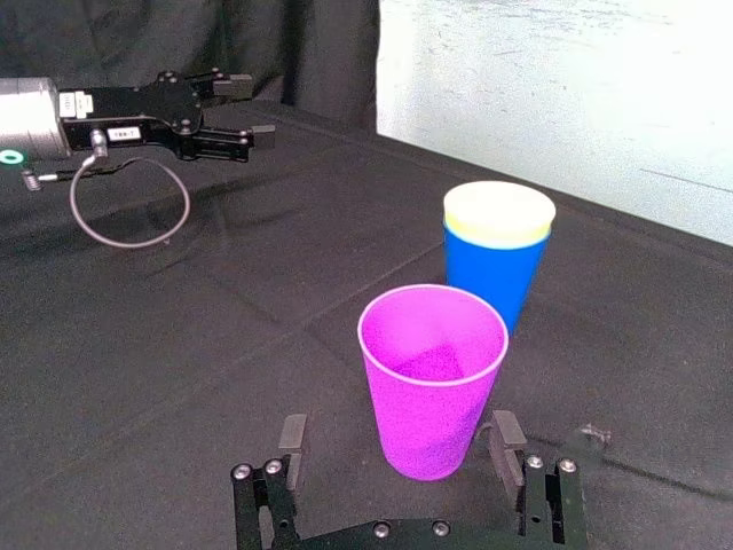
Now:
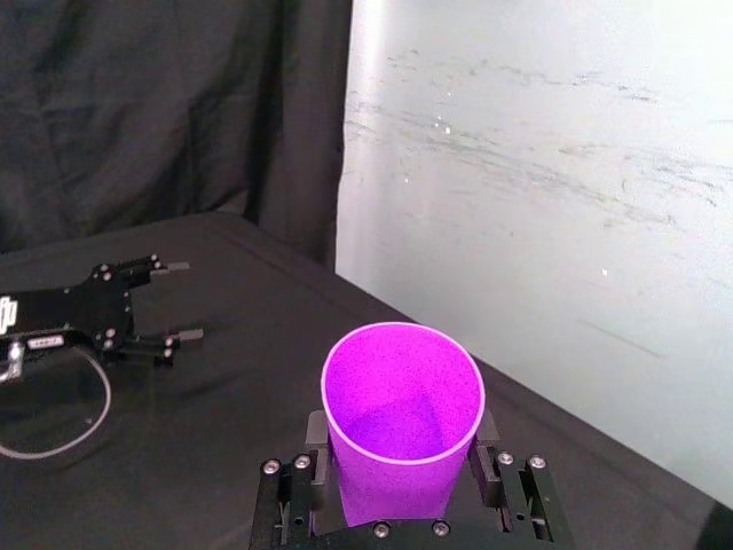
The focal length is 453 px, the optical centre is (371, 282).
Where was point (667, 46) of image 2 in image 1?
out of view
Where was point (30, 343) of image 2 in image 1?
[109, 132]
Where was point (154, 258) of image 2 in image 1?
[215, 70]
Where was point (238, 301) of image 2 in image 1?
[290, 159]
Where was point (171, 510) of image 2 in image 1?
[258, 296]
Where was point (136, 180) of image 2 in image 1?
[173, 60]
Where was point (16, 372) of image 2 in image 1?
[102, 153]
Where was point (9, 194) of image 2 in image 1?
[52, 74]
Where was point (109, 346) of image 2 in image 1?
[186, 132]
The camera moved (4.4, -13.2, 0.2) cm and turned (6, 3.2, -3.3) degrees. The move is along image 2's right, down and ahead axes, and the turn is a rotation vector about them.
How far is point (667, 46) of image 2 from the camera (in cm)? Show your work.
Match in image 1: out of view, so can't triangulate
Depth ~ 51.6 cm
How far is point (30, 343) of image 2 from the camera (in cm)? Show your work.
Match in image 1: (109, 132)
Lens distortion: small
With the camera's turn undone = (109, 132) rotated by (-6, -3.2, 3.3) degrees = (91, 164)
Parallax in y = 164 - 343 = -179 px
Pixels from centre = 164 - 282 = -118 px
Depth = (focal length * move down - pixels from centre * move ahead) / parallax = (453 * (-13.2) - (-118) * 0.2) / (-179) = (-5979.6 - (-23.6)) / (-179) = -5956 / (-179) = 33.3 cm
